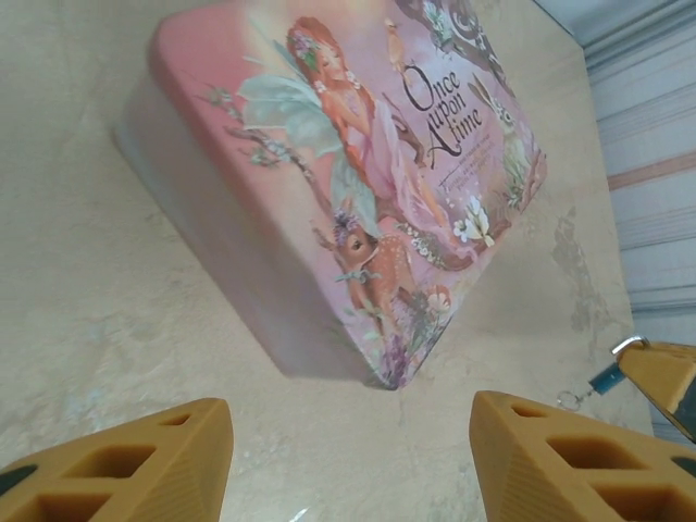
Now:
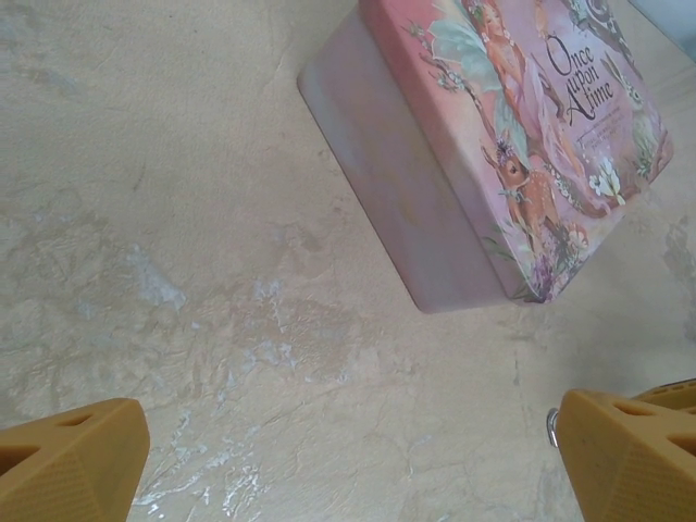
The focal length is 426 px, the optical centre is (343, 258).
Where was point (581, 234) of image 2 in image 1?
[442, 295]
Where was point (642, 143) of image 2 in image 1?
[513, 169]
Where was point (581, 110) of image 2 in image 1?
[445, 147]
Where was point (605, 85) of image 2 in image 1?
[473, 112]
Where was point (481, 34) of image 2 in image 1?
[314, 83]
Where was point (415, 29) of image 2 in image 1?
[219, 96]
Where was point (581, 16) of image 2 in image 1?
[445, 37]
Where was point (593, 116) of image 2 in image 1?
[459, 152]
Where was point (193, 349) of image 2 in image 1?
out of view
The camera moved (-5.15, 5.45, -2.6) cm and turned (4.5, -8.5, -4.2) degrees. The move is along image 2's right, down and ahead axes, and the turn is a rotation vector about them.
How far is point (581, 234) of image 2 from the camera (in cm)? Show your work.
Match in image 1: (442, 295)
Lens distortion: small
Corrected for the turn = (442, 295) rotated by (-4.5, 8.5, 4.2) degrees = (509, 342)
Disparity in y = 342 - 234 = 108 px
Pixels from centre = 342 - 258 = 84 px
Depth = (focal length * move down - pixels from centre * move ahead) / disparity = (426 * 5.45 - 84 * (-2.6)) / 108 = (2321.7 - (-218.4)) / 108 = 2540.1 / 108 = 23.5 cm
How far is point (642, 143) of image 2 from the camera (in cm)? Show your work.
Match in image 1: (513, 169)
Lens distortion: small
Corrected for the turn = (513, 169) rotated by (-4.5, 8.5, 4.2) degrees = (594, 214)
Disparity in y = 214 - 143 = 71 px
Pixels from centre = 214 - 258 = -44 px
Depth = (focal length * move down - pixels from centre * move ahead) / disparity = (426 * 5.45 - (-44) * (-2.6)) / 71 = (2321.7 - 114.4) / 71 = 2207.3 / 71 = 31.1 cm
